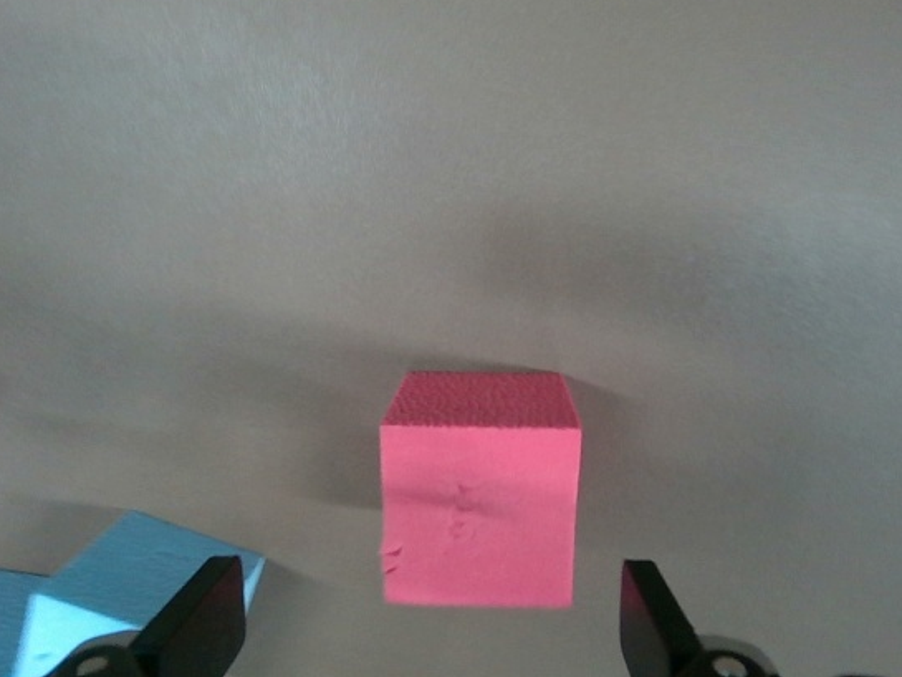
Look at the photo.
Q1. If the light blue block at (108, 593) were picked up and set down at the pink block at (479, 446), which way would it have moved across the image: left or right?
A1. Right.

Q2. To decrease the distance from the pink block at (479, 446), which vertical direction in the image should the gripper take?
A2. Up.

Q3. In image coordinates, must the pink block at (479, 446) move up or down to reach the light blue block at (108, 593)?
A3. Down.

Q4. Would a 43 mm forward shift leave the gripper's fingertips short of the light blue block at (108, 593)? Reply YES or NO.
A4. YES.

